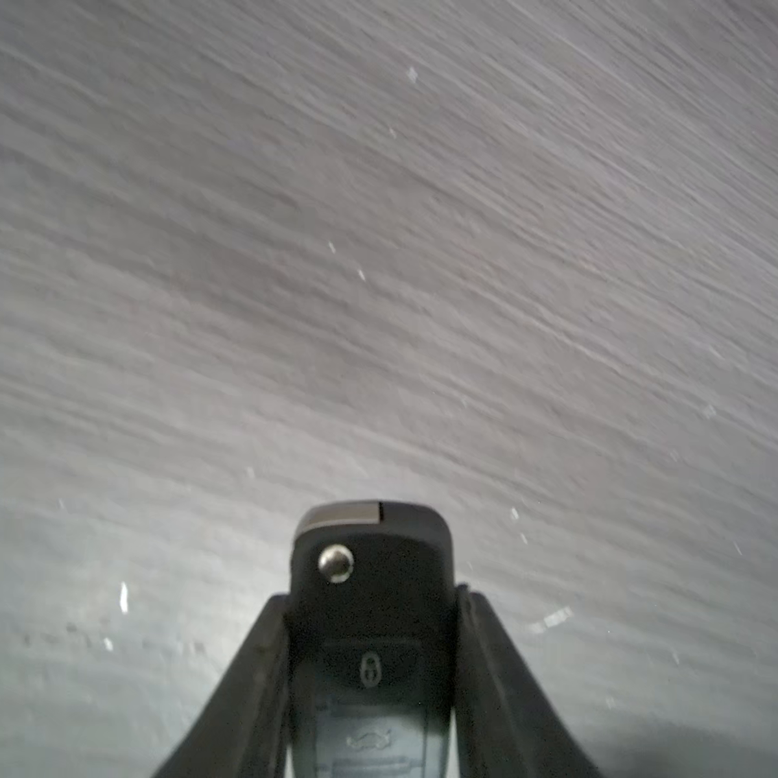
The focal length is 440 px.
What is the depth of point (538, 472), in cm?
19.5
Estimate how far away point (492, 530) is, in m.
0.193
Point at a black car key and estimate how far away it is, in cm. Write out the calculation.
Position in the image: (370, 539)
Endpoints: (290, 639), (455, 639)
Apparent size = 455 - 290 = 165 px
Actual size ≈ 3.1 cm
Depth = focal length · actual size / apparent size = 440 · 3.1 / 165 = 8.3 cm
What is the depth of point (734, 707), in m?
0.242
